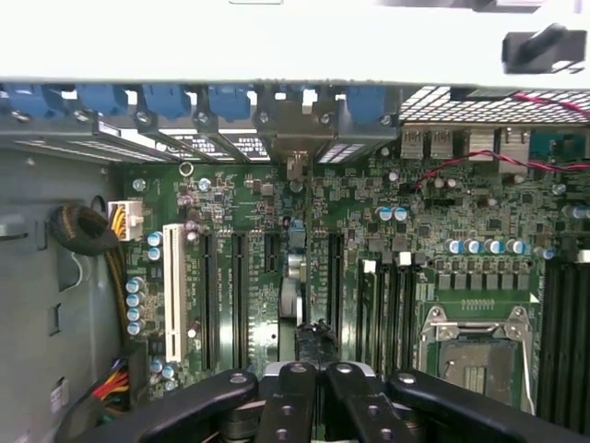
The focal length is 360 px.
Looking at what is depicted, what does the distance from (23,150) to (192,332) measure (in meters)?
0.14

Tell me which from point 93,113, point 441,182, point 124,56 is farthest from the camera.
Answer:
point 441,182

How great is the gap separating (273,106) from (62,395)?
7.03 inches

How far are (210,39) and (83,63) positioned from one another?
0.094ft

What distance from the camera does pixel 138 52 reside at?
0.261ft

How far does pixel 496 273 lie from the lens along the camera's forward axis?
0.24m

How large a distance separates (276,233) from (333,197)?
0.141 feet

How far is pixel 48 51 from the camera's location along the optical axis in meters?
0.08

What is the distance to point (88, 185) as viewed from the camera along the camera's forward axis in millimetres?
204

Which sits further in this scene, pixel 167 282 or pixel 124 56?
pixel 167 282

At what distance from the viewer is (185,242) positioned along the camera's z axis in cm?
23.1

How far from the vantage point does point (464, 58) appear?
0.08 metres

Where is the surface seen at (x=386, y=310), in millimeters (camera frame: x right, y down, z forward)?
(61, 55, 237)

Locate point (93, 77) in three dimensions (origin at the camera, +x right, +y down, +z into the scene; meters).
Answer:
(-0.045, -0.033, 0.081)

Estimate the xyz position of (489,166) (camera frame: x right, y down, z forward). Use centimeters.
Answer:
(12.5, -3.8, 23.1)

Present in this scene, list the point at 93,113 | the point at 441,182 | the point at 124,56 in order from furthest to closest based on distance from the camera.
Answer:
the point at 441,182 → the point at 93,113 → the point at 124,56

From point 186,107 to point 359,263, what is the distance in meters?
0.16

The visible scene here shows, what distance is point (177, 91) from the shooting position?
0.351 feet

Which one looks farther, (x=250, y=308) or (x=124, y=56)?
(x=250, y=308)

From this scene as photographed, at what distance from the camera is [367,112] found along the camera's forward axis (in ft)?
0.37

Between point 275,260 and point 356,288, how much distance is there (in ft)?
0.18

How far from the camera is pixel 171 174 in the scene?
23.0 cm
